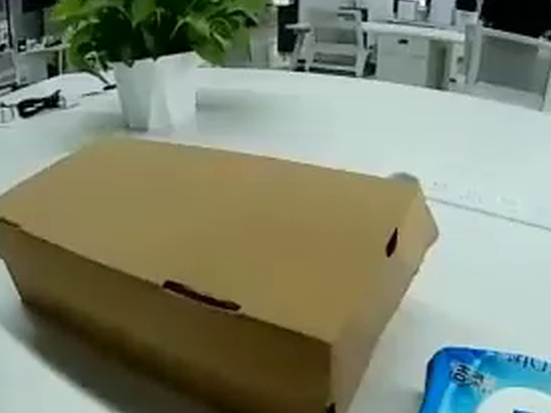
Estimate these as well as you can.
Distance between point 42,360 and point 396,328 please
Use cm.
25.8 centimetres.

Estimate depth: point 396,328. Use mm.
273 millimetres.

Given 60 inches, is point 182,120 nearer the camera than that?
Yes.

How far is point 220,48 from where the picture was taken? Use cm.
67.3 centimetres.

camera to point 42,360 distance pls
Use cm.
25.9 centimetres.

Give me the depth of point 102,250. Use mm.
211 millimetres.

